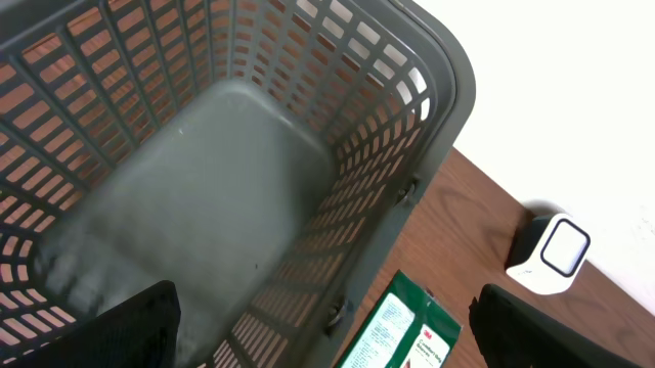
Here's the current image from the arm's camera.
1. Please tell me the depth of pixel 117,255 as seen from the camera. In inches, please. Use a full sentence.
The camera sees pixel 117,255 at a depth of 16.0 inches.
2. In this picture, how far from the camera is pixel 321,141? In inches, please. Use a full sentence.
Measured from the camera, pixel 321,141 is 20.8 inches away.
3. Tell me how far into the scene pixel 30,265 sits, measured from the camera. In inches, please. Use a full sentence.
Seen from the camera, pixel 30,265 lies at a depth of 14.7 inches.
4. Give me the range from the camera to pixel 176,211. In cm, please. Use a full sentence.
Looking through the camera, pixel 176,211 is about 44.3 centimetres away.
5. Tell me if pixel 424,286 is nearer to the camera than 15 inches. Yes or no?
No.
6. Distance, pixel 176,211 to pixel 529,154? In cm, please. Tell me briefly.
Straight-line distance, pixel 176,211 to pixel 529,154: 56.2 centimetres.
